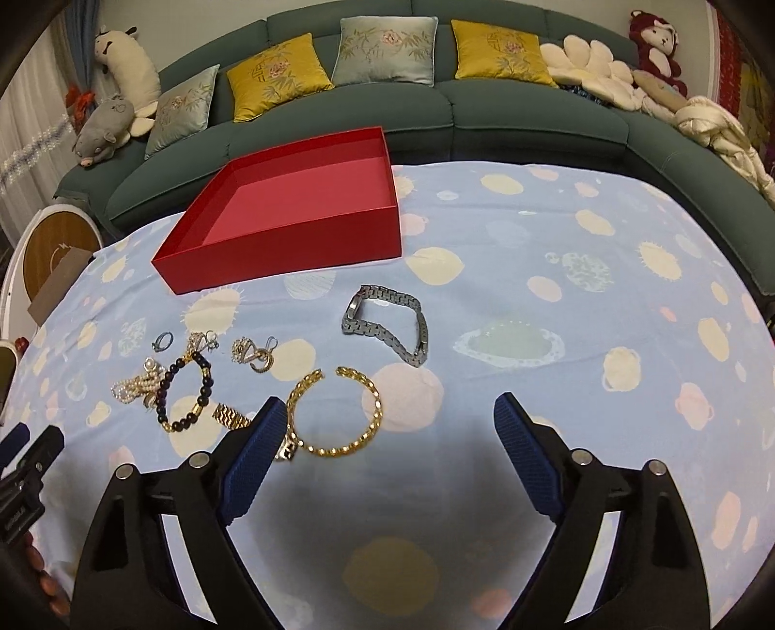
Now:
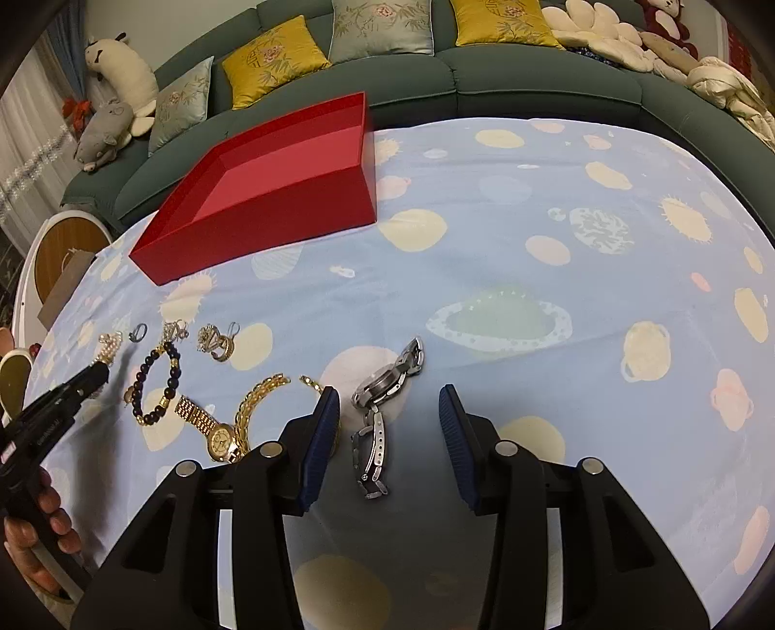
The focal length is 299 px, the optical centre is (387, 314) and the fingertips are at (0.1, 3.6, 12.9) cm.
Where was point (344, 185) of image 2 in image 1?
[376, 222]
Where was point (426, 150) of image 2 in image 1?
[439, 191]
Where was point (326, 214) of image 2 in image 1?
[356, 245]
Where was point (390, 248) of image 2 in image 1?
[416, 281]
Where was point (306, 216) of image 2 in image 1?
[336, 245]
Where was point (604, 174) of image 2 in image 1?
[591, 221]
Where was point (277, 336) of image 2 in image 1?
[318, 351]
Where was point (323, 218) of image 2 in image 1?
[352, 248]
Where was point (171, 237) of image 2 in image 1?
[199, 251]
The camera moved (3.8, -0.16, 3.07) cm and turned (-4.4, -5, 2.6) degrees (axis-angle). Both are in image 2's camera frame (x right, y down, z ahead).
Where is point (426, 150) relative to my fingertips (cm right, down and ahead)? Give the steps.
Match in image 1: (439, 191)
Lens distortion: large, but it mostly cancels out here
With the camera's turn undone = (439, 191) rotated by (4.4, 5, -2.6) degrees = (462, 158)
Parallax in x = 462 - 426 = 36 px
Pixels from centre = 462 - 387 = 75 px
Depth = (focal length * move right - pixels from centre * move ahead) / parallax = (299 * 3.8 - 75 * 3.07) / 36 = (1136.2 - 230.25) / 36 = 905.95 / 36 = 25.2 cm
Right of the camera ≈ 3.7 cm
Down from the camera ≈ -15.5 cm
From the fingertips = (right, down, depth) - fingertips = (3.7, -15.5, 25.2) - (0.1, 3.6, 12.9) = (3.6, -19.1, 12.3) cm
Between the fingers? no
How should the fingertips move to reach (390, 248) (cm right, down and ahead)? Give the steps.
Match in image 1: (416, 281)
Lens distortion: small
With the camera's turn undone = (416, 281) rotated by (4.4, 5, -2.6) degrees = (441, 255)
Parallax in x = 441 - 390 = 51 px
Pixels from centre = 441 - 387 = 54 px
Depth = (focal length * move right - pixels from centre * move ahead) / parallax = (299 * 3.8 - 54 * 3.07) / 51 = (1136.2 - 165.78) / 51 = 970.42 / 51 = 19.0 cm
Right of the camera = (x - centre x) * depth / focal length = (390 - 387) * 19.0 / 299 = 0.2 cm
Down from the camera = (y - centre y) * depth / focal length = (248 - 314) * 19.0 / 299 = -4.2 cm
From the fingertips = (right, down, depth) - fingertips = (0.2, -4.2, 19.0) - (0.1, 3.6, 12.9) = (0.1, -7.8, 6.1) cm
Between the fingers? no
